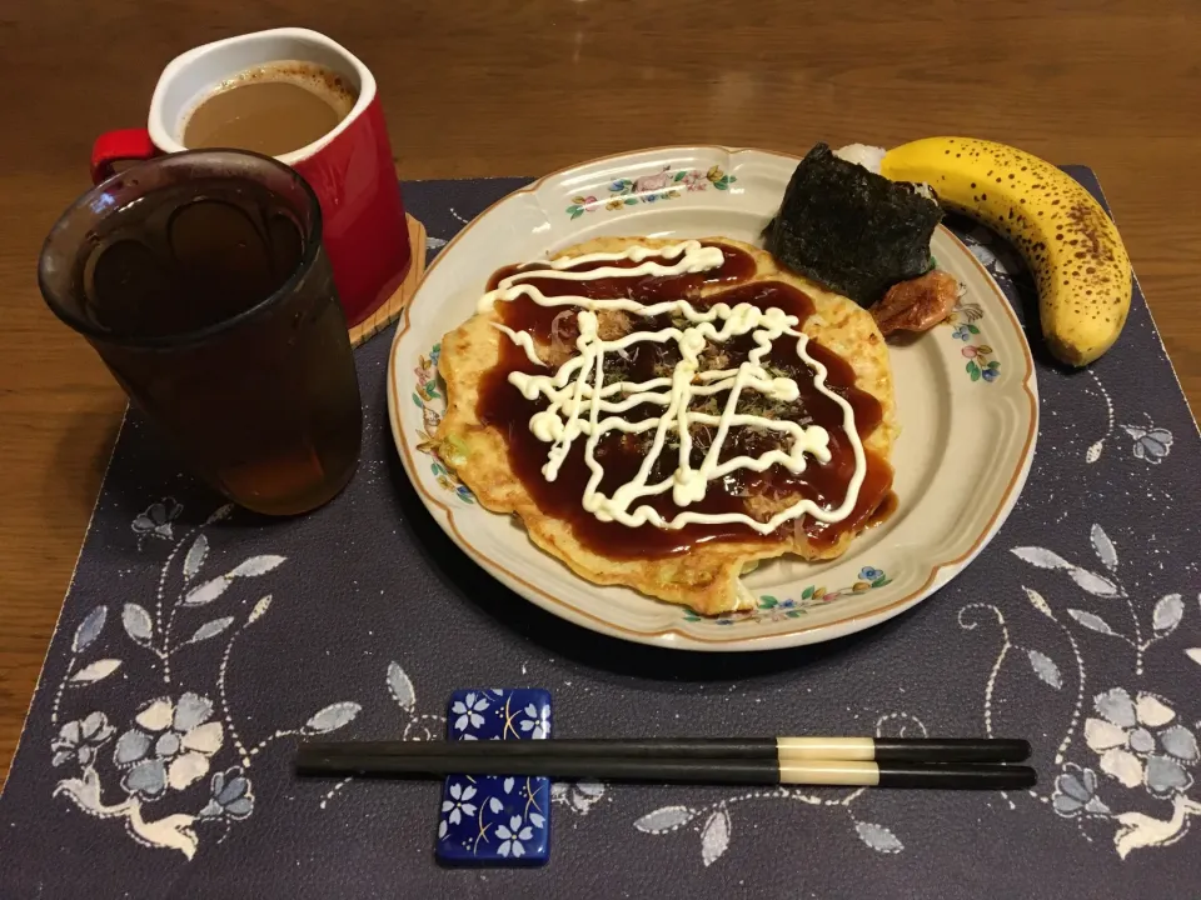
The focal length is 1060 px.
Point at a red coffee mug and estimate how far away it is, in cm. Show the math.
Location: (319, 163)
Edges: (174, 60), (409, 248)
Size in pixels = √((409 − 174)² + (248 − 60)²) = 301 px
Actual size ≈ 11.1 cm
Depth = focal length × actual size ÷ size in pixels = 1060 × 11.1 ÷ 301 = 39.1 cm
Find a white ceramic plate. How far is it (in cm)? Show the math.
Location: (933, 408)
Edges: (413, 303), (1013, 498)
Size in pixels = √((1013 − 413)² + (498 − 303)²) = 631 px
Actual size ≈ 22.9 cm
Depth = focal length × actual size ÷ size in pixels = 1060 × 22.9 ÷ 631 = 38.5 cm
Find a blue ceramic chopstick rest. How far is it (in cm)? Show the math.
Location: (496, 798)
Edges: (491, 864), (502, 689)
Size in pixels = √((502 − 491)² + (864 − 689)²) = 175 px
Actual size ≈ 5.3 cm
Depth = focal length × actual size ÷ size in pixels = 1060 × 5.3 ÷ 175 = 32.1 cm
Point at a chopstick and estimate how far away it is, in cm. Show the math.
Location: (647, 769)
Edges: (297, 759), (1032, 779)
Size in pixels = √((1032 − 297)² + (779 − 759)²) = 735 px
Actual size ≈ 22.1 cm
Depth = focal length × actual size ÷ size in pixels = 1060 × 22.1 ÷ 735 = 31.9 cm
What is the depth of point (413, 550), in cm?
37.6
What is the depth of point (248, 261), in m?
0.339
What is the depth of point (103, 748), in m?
0.337
